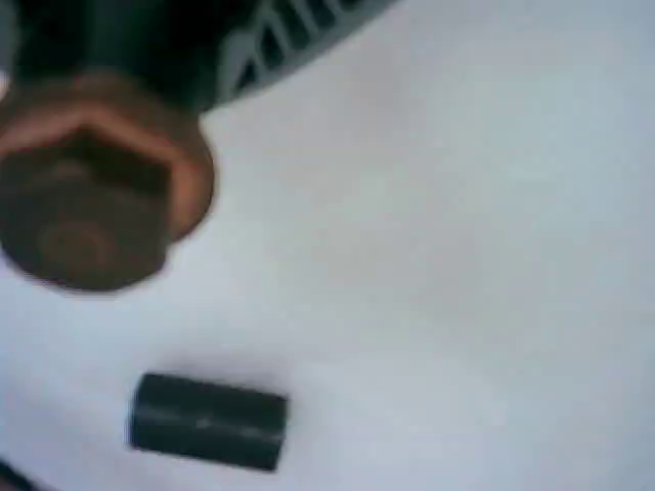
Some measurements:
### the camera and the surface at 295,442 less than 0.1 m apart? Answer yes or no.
No.

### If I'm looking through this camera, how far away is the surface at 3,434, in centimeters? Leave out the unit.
16.1

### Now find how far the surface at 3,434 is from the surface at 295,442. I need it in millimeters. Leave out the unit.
103

